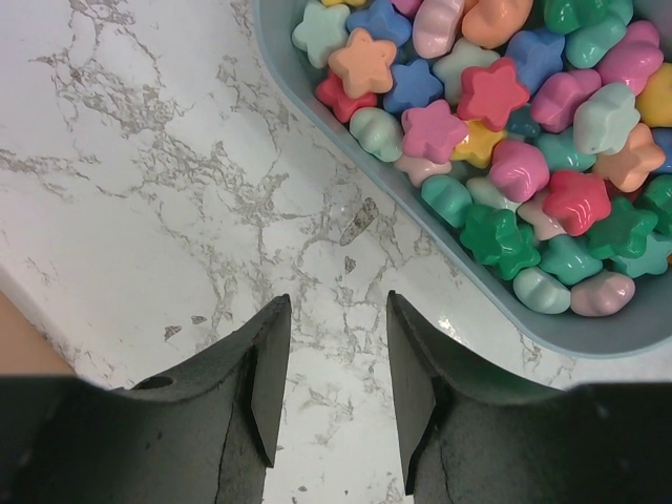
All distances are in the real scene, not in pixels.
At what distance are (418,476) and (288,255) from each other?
134 millimetres

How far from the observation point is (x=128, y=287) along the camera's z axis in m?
0.229

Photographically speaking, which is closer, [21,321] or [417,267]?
[417,267]

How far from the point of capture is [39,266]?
23.6 cm

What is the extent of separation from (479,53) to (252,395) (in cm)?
13.7

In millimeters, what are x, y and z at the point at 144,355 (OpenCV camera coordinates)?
(-117, 60, 242)

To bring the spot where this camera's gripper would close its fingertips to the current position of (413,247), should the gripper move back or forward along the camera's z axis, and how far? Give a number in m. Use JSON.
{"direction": "forward", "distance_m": 0.043}

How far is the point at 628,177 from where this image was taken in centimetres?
14.6

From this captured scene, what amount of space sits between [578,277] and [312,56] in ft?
0.448

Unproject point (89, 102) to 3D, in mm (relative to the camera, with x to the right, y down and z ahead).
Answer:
(-124, -74, 200)

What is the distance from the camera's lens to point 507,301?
0.155 m

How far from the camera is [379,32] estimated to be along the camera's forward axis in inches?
5.76

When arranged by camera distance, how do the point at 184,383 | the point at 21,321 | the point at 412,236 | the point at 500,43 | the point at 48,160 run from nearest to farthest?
the point at 184,383, the point at 500,43, the point at 412,236, the point at 48,160, the point at 21,321

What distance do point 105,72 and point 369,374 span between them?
0.648 ft

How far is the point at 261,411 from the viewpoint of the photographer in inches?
3.73

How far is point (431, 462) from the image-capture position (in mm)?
74

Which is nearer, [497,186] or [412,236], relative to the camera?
[497,186]

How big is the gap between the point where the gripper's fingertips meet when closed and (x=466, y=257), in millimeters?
54

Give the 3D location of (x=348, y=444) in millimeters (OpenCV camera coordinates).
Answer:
(3, 109, 235)

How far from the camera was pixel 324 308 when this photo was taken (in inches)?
8.28

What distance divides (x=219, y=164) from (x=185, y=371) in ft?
0.446

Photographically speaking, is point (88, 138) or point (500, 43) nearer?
point (500, 43)

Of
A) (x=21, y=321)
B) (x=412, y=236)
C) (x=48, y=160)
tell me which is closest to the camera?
(x=412, y=236)

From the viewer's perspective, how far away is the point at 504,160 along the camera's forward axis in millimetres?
149

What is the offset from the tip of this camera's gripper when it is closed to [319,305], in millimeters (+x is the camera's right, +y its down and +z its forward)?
(-10, 8, 61)

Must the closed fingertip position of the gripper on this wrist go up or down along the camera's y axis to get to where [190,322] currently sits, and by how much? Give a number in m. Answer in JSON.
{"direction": "down", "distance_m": 0.020}

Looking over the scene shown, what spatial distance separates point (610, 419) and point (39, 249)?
10.99 inches
